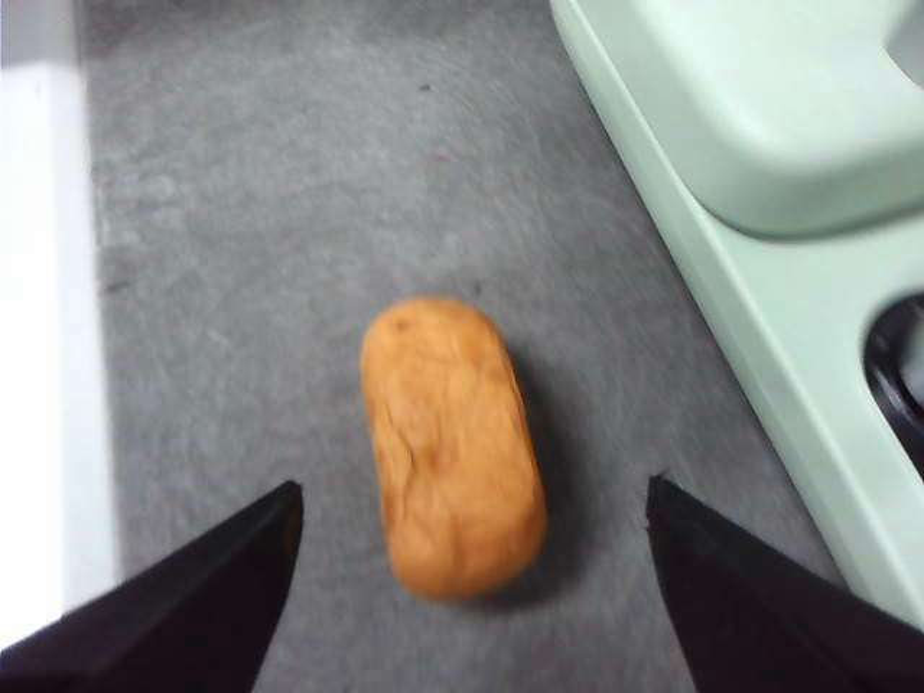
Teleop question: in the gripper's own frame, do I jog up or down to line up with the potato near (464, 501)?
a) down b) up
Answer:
a) down
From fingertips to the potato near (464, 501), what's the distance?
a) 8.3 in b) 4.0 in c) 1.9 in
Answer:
c) 1.9 in
